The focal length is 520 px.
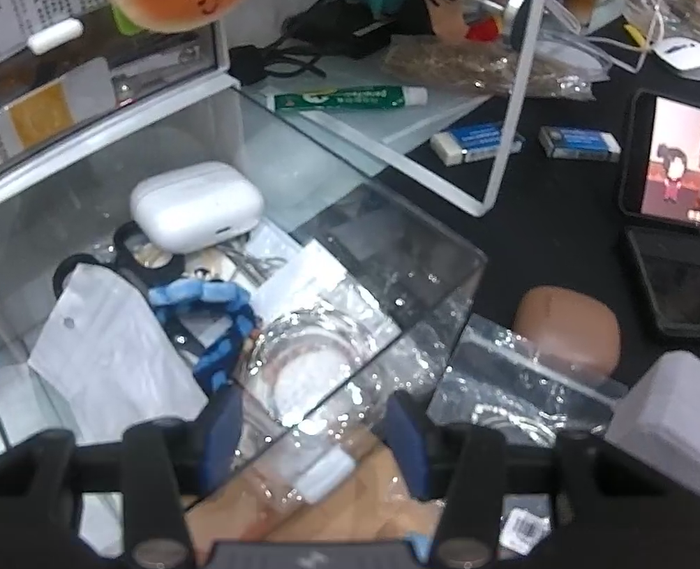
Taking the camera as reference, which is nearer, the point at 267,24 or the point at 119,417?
the point at 119,417

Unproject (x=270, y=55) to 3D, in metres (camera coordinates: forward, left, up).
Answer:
(0.371, 0.060, 0.179)

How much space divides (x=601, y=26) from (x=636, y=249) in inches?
16.11

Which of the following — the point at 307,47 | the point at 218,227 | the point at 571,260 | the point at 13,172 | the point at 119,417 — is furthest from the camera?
the point at 307,47

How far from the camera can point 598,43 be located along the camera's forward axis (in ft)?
1.555

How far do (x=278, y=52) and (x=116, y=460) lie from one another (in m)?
0.364

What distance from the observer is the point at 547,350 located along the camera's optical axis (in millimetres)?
212

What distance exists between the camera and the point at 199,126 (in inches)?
8.83

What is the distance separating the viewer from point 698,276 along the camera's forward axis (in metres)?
0.254

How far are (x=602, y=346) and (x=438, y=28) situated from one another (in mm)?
302

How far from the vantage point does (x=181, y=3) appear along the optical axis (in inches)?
5.96

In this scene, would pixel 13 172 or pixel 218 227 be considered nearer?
pixel 13 172

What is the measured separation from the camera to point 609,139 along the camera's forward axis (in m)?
0.338

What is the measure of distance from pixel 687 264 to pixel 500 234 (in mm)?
120

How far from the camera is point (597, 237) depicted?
0.937ft

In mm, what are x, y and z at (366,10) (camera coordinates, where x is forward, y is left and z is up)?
(422, -18, 249)

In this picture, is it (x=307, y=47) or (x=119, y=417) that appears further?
(x=307, y=47)

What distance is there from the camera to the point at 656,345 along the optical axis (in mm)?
237

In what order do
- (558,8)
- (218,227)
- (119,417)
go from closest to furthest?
(119,417)
(218,227)
(558,8)

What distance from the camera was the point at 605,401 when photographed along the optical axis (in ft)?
0.671

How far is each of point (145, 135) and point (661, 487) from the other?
22.1 cm

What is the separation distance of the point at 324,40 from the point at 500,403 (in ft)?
1.098

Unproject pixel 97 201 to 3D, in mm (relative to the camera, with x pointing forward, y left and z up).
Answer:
(209, 113, 37)
